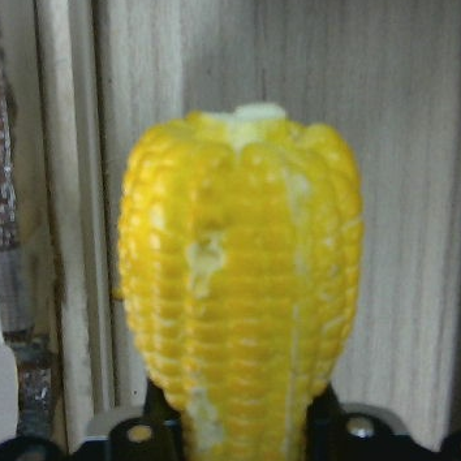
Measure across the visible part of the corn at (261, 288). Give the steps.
Physical span ≈ 4.7 cm
Opposite edges: (121, 288), (356, 288)
Apparent span = 356 - 121 = 235 px
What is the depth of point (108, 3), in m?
0.195
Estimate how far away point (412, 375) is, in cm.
22.7
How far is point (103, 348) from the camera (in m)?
0.191
